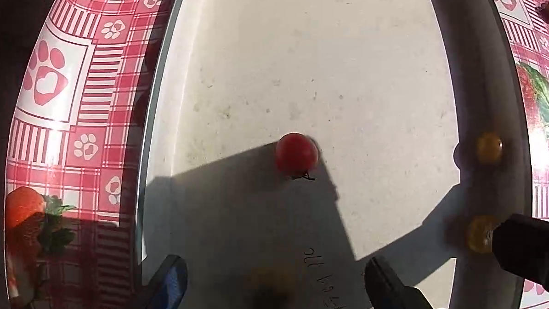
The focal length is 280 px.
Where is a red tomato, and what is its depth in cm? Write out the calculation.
Location: (297, 153)
Edges: (274, 154), (320, 158)
Size in the image = √((320 - 274)² + (158 - 154)²) = 46 px
Actual size ≈ 2.3 cm
Distance = focal length × actual size / size in the image = 280 × 2.3 / 46 = 14.0 cm
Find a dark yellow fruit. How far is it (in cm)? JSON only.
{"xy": [271, 290], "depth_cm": 15.1}
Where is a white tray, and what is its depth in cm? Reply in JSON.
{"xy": [489, 10], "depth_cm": 12.7}
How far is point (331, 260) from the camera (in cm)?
15.0
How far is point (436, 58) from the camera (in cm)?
15.6
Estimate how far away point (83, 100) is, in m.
0.164
